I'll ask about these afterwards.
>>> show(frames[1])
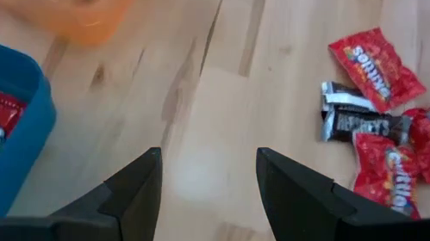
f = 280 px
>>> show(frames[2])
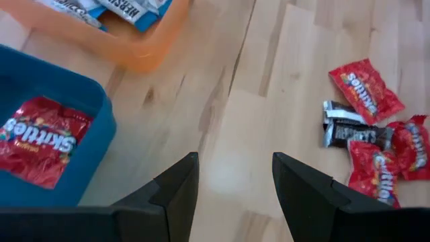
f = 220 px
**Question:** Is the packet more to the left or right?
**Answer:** Right.

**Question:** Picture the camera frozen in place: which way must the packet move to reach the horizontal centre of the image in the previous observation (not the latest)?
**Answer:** Left.

